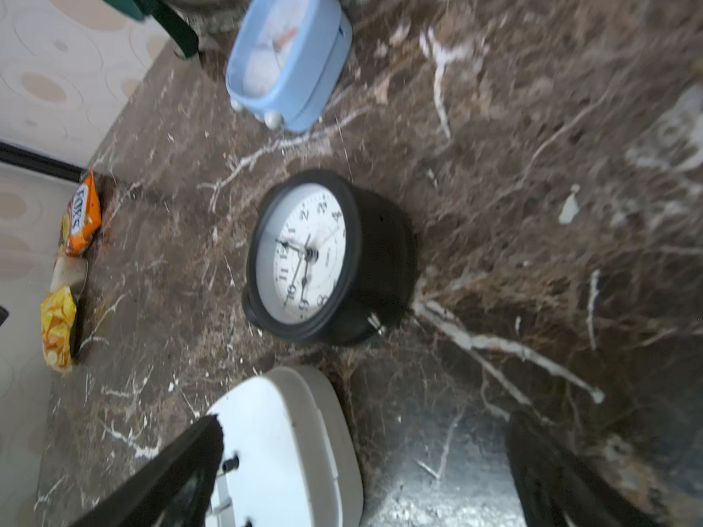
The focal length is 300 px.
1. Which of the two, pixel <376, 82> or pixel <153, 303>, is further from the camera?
pixel <153, 303>
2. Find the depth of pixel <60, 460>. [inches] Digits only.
18.9
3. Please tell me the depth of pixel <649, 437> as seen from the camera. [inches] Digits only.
3.8
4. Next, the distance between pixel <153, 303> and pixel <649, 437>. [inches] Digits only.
16.6
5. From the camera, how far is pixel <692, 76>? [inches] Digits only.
4.0
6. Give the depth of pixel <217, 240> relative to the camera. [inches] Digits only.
11.3
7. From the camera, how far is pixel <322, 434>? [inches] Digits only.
5.8
